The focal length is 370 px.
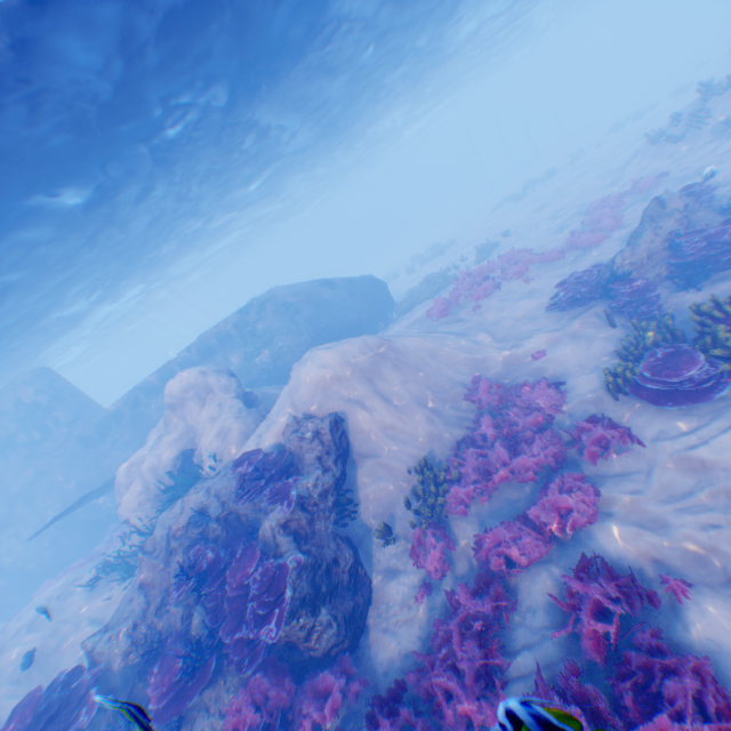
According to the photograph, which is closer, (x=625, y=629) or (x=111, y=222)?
(x=625, y=629)

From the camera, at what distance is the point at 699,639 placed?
473 cm

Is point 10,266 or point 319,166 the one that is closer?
point 10,266

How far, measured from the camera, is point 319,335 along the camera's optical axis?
68.7 feet

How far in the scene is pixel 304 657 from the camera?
7023mm

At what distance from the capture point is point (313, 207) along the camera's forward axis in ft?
184

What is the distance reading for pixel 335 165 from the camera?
37031 millimetres

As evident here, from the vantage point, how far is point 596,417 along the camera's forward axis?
326 inches

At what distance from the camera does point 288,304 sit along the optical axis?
848 inches

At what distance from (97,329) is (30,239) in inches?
1007

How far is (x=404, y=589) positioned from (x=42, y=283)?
20617mm

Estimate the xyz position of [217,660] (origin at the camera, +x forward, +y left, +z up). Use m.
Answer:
(7.41, 3.00, -5.98)

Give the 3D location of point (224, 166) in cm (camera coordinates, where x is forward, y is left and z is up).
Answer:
(1862, 719, 1016)

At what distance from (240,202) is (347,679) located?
92.6 ft

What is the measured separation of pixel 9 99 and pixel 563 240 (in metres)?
21.1

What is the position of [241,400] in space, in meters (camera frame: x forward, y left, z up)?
(14.47, 4.91, -1.38)

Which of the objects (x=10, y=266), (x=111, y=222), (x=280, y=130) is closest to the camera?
(x=10, y=266)

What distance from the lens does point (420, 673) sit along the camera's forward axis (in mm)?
6004

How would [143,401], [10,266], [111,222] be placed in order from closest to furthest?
[10,266]
[111,222]
[143,401]

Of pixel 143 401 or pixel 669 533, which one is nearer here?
pixel 669 533

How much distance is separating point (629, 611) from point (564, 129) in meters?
77.6

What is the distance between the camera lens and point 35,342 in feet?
83.1

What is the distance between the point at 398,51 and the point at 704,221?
57.2 feet
